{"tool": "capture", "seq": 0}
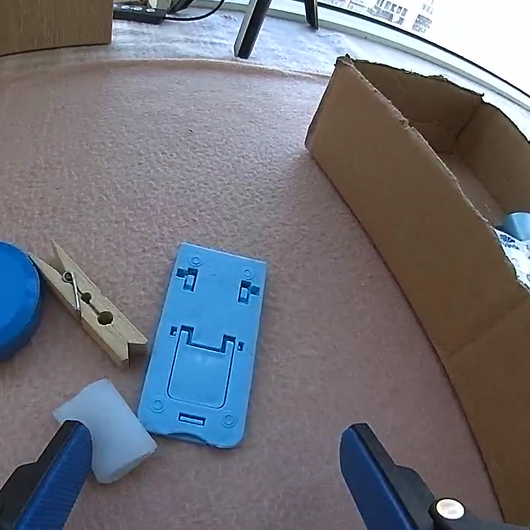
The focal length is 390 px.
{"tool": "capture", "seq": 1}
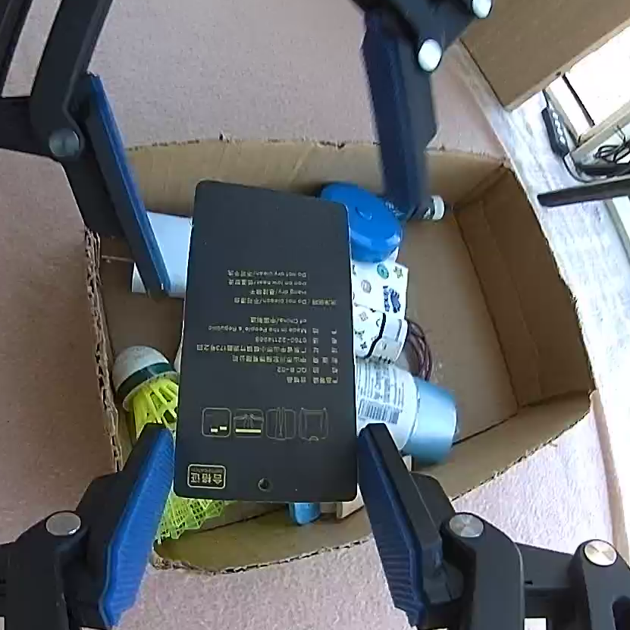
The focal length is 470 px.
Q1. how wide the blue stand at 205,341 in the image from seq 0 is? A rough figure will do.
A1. About 37 millimeters

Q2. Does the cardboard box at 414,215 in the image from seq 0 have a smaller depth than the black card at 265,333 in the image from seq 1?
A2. No

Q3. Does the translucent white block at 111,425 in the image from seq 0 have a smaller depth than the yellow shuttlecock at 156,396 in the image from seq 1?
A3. Yes

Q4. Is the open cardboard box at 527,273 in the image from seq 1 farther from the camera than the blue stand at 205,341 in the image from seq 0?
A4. Yes

